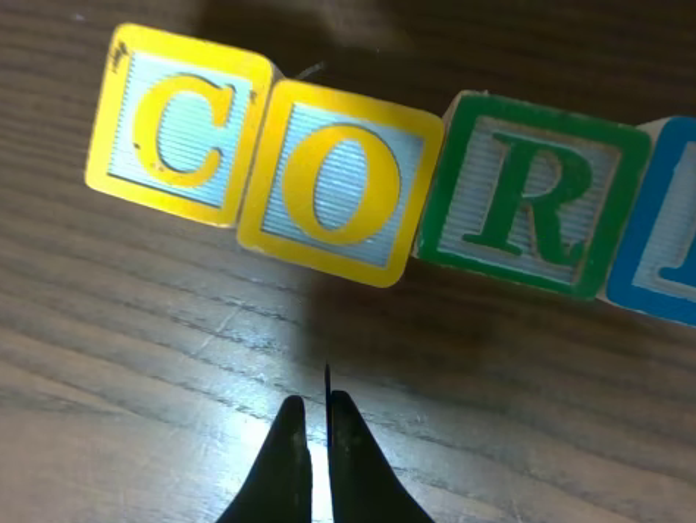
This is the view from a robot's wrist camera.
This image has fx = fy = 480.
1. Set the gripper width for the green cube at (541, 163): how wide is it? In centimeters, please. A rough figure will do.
3 cm.
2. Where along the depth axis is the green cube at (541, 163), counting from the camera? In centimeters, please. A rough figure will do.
7 cm.
